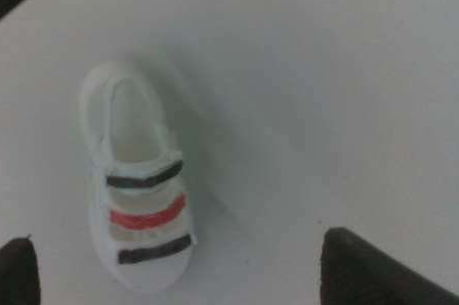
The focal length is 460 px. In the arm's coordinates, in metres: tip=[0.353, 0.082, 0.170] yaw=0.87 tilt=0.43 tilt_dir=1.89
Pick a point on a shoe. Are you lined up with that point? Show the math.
Shoe: pixel (137, 193)
Going straight down, the gripper lands at: (119, 199)
Error right in the picture ≈ 0.009 m
Error up in the picture ≈ 0.003 m
Picture right, in the arm's axes = (cos(yaw), sin(yaw)) = (cos(0.87), sin(0.87)) = (0.645, 0.764)
Picture up, in the arm's axes = (-sin(yaw), cos(yaw)) = (-0.764, 0.645)
Move = error right · picture right + error up · picture up = 0.009 · (0.645, 0.764) + 0.003 · (-0.764, 0.645) = (0.004, 0.009) m
Goal = tip + move = (0.353, 0.082) + (0.004, 0.009) = (0.357, 0.091) m
Distance to move = √(0.004² + 0.009²) = 0.010 m
Lined up (within 0.02 m)? 0.010 < 0.02, so yes
